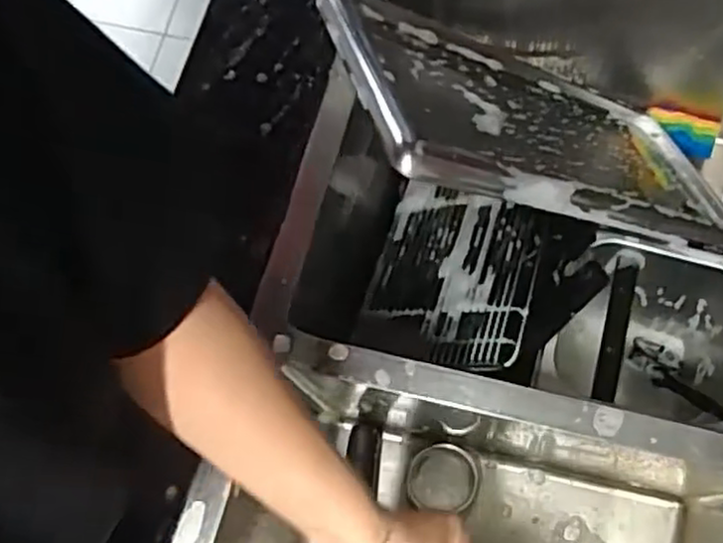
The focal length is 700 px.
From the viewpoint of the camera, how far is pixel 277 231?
20.46 inches

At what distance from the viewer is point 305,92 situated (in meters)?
0.558

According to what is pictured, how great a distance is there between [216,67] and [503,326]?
0.291 metres

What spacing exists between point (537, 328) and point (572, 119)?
220 millimetres

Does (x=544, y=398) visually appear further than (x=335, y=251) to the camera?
No

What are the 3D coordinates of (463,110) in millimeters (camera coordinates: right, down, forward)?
(79, -119, 538)

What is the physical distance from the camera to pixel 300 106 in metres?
0.554

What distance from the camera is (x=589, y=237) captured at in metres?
0.574

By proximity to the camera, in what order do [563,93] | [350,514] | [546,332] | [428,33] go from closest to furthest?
[350,514] → [546,332] → [428,33] → [563,93]

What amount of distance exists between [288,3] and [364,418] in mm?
355

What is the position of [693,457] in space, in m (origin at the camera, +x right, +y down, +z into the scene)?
(0.226, 0.126, 0.437)

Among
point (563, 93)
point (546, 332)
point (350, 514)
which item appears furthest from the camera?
point (563, 93)

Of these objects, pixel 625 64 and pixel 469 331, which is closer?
pixel 469 331

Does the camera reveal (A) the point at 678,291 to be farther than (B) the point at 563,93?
No

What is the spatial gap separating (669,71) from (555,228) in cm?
25.9

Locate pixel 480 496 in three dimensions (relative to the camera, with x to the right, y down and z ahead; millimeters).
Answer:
(114, 217, 650)

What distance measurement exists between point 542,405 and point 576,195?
0.155 m

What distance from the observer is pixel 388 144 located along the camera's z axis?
1.463ft

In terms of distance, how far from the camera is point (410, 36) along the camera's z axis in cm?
58.6

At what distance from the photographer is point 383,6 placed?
0.571m

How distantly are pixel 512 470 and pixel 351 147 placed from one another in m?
0.352

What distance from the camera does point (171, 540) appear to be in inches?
18.22

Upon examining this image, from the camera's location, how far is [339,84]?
22.79 inches
